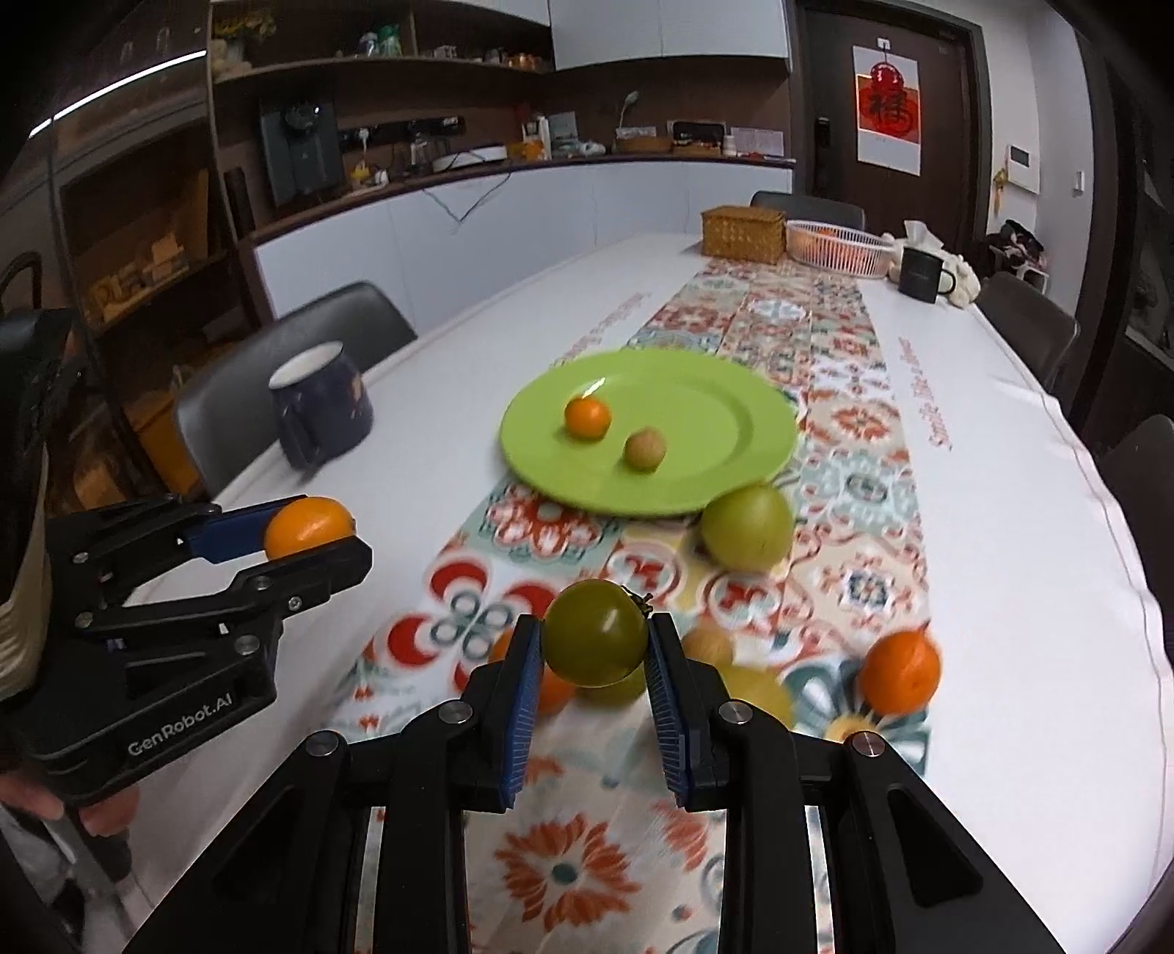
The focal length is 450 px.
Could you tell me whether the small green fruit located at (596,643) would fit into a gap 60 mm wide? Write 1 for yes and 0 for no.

1

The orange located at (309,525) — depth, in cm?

Estimated at 13.3 cm.

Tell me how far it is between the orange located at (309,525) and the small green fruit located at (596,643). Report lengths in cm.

Straight line: 10.5 cm.

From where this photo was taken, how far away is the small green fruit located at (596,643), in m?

Looks like 0.107 m.

